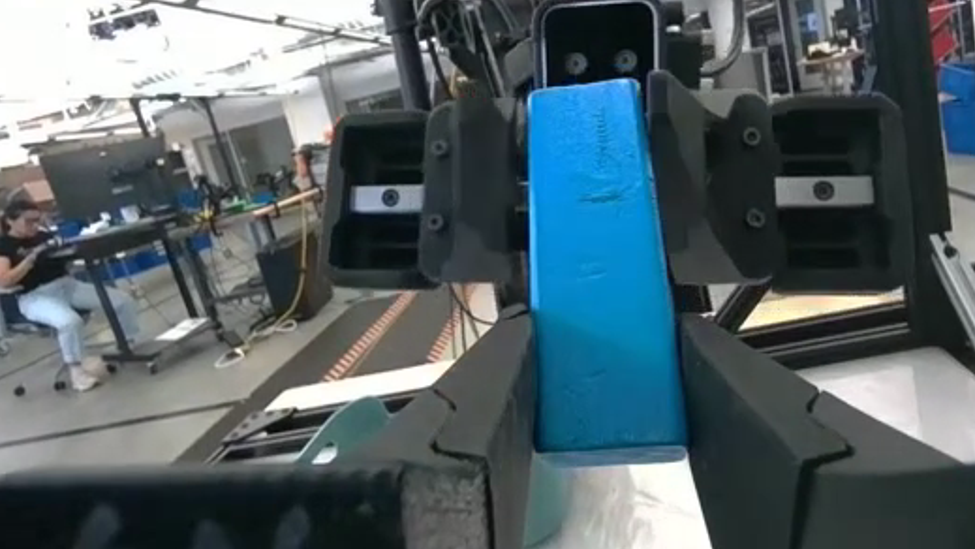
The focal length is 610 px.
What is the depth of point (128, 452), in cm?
293.4
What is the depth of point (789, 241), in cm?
20.0
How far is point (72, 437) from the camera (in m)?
3.291
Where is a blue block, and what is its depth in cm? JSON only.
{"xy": [611, 401], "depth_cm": 10.7}
